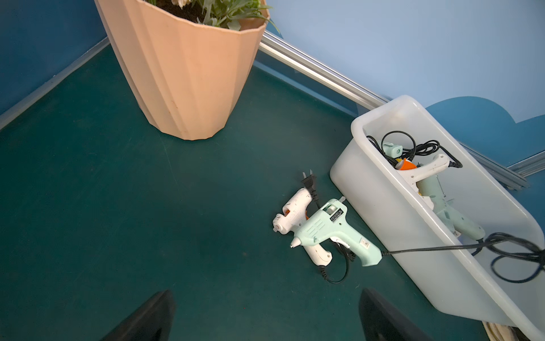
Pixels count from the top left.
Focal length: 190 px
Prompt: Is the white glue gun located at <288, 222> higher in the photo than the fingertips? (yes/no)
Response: Yes.

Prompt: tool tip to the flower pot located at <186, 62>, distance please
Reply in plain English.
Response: That's about 21.1 centimeters.

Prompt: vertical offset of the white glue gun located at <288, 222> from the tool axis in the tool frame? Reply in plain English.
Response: The up/down move of the end effector in its own frame that lines it up with the white glue gun located at <288, 222> is 9.2 centimeters down.

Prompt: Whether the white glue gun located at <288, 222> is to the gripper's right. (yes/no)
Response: yes

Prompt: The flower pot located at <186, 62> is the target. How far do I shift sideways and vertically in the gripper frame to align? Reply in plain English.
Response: Aligning the claw with the flower pot located at <186, 62> in the tool frame takes 8.4 centimeters left and 10.4 centimeters up.

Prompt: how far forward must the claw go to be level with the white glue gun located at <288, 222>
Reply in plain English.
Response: The white glue gun located at <288, 222> is 17.3 centimeters ahead.

